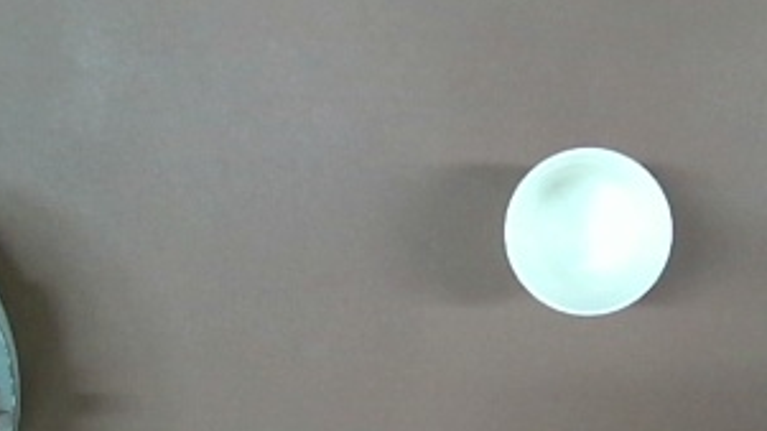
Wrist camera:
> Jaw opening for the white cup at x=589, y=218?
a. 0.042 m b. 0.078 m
b
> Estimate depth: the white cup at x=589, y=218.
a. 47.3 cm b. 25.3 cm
a
